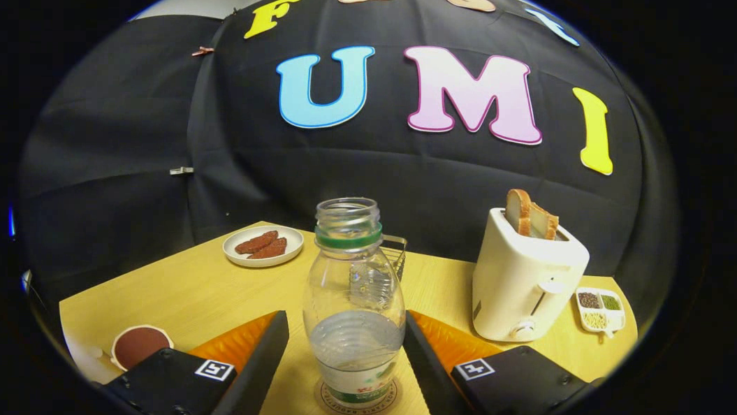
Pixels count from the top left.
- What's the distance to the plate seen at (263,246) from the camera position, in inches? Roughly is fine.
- Around 19 inches.
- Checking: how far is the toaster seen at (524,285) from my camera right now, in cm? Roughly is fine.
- Around 19 centimeters.
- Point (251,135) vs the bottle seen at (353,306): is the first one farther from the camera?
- Yep.
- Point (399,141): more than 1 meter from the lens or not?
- Nope.
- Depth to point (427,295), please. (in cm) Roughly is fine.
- Around 35 centimeters.
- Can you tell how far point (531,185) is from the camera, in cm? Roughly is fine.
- Around 46 centimeters.
